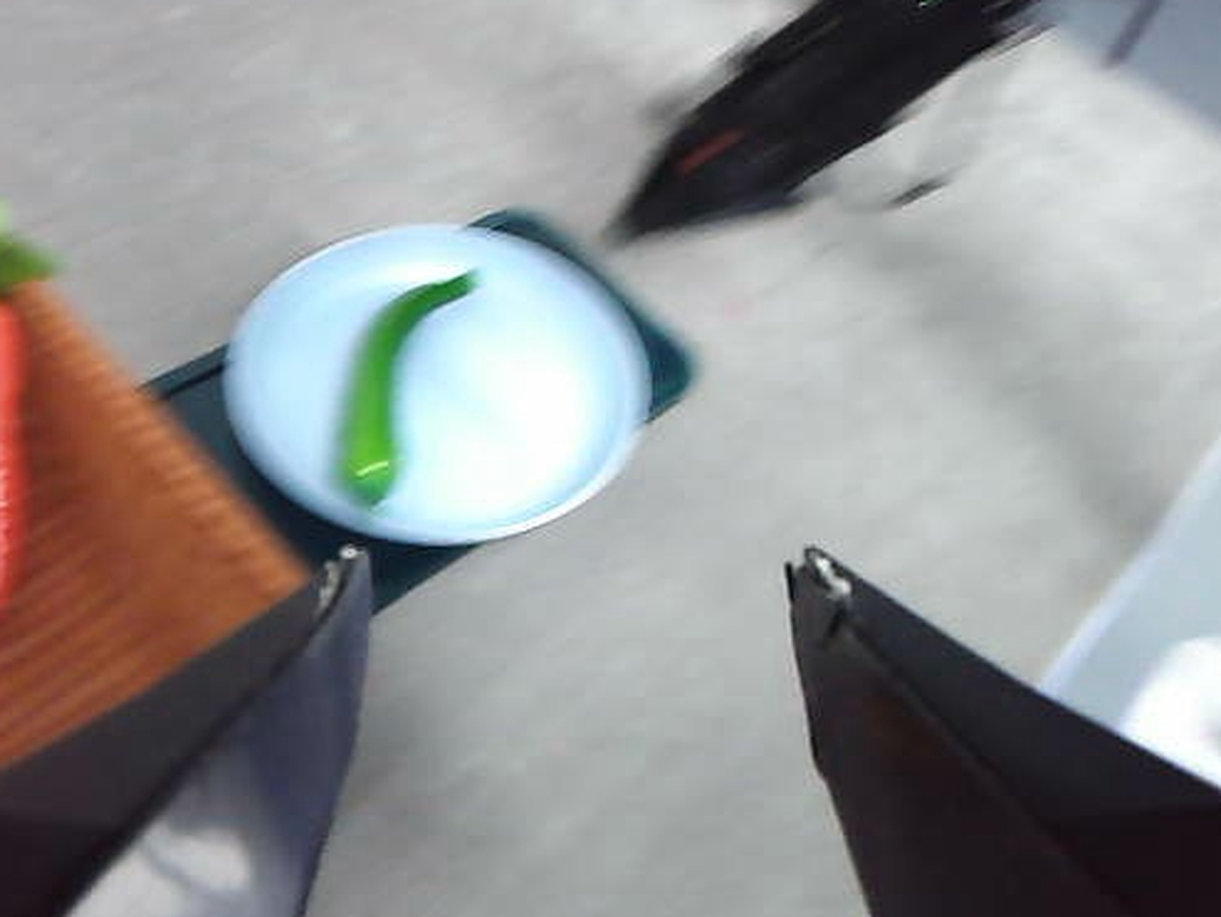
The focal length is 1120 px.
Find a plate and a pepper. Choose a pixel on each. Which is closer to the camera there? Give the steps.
Plate: pixel (525, 379), depth ~ 59.9 cm
Pepper: pixel (371, 465), depth ~ 52.0 cm
Comparison: 52.0 < 59.9
Closer: pepper
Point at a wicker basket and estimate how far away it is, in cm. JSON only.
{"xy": [147, 559], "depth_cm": 47.8}
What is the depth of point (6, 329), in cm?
49.7
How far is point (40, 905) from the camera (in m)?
0.07
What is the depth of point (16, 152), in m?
0.63
